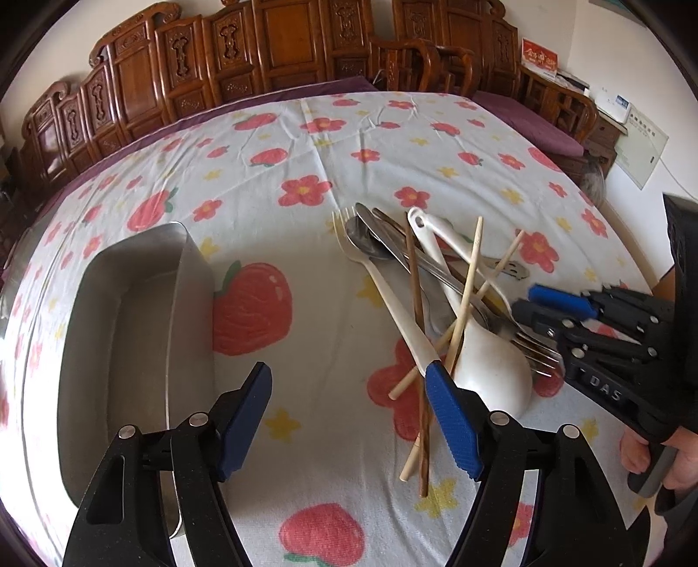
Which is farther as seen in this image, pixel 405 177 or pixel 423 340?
pixel 405 177

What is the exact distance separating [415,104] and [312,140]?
0.260m

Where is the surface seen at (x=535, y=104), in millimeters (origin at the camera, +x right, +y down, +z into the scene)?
(916, -948, 812)

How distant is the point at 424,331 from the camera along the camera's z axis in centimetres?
17.2

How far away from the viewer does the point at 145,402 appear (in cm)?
14.5

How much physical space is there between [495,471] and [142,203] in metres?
0.434

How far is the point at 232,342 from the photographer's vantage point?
0.572 ft

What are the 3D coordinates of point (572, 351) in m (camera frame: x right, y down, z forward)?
(0.117, 0.028, 0.102)

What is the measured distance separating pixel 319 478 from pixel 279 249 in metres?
0.174

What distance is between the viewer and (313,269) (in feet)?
0.672

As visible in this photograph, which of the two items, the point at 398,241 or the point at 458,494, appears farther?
the point at 398,241

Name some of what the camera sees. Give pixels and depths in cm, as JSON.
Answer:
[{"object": "flowered cloth", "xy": [393, 144], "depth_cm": 31.1}, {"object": "steel tray", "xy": [131, 349], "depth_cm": 16.7}]

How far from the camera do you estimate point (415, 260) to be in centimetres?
19.4

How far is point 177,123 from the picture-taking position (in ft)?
2.468

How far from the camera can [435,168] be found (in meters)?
0.280

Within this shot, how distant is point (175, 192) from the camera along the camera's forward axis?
0.913 ft

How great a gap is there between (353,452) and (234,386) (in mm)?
86
